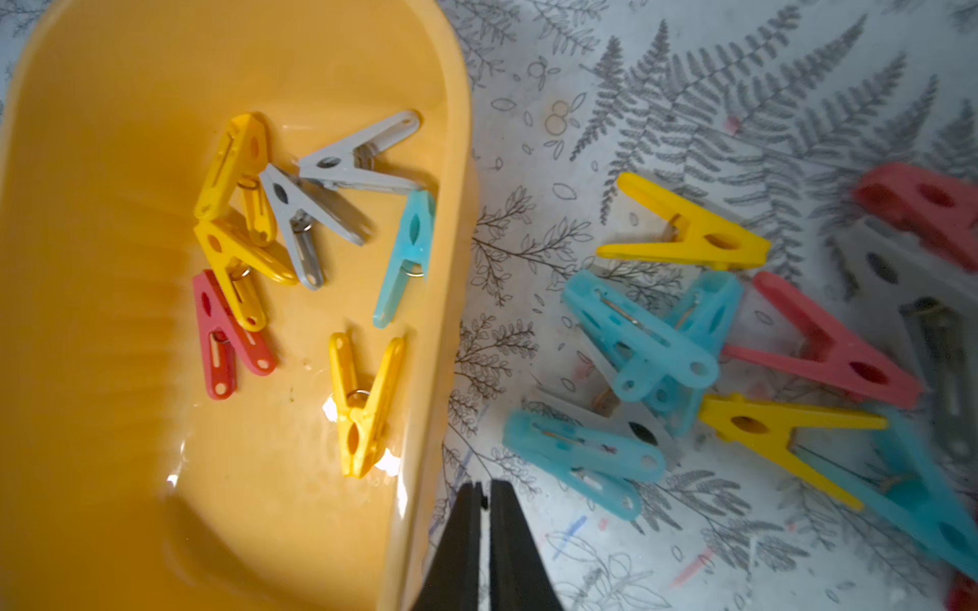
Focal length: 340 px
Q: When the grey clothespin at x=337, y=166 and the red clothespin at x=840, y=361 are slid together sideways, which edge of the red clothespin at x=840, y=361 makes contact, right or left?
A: left
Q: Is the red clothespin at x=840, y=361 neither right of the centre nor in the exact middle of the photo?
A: no
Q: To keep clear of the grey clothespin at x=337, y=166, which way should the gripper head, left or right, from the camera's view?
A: right
